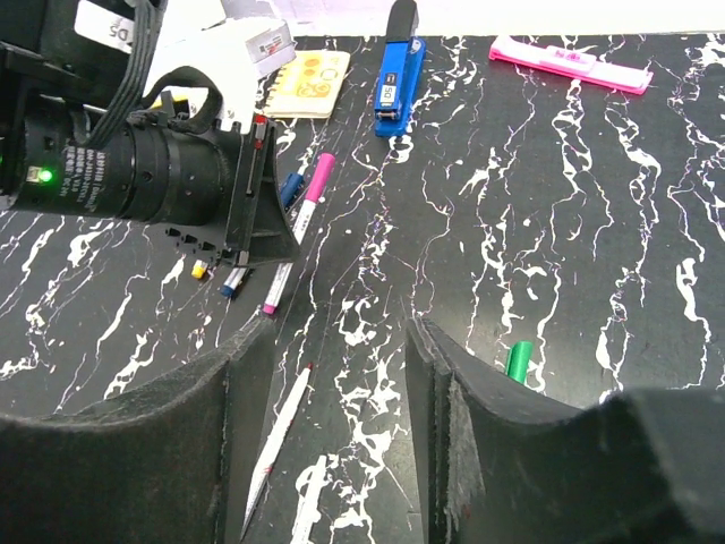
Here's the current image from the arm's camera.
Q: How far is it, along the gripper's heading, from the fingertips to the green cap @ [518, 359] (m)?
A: about 0.070 meters
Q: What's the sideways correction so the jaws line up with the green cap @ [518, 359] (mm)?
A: right by 119 millimeters
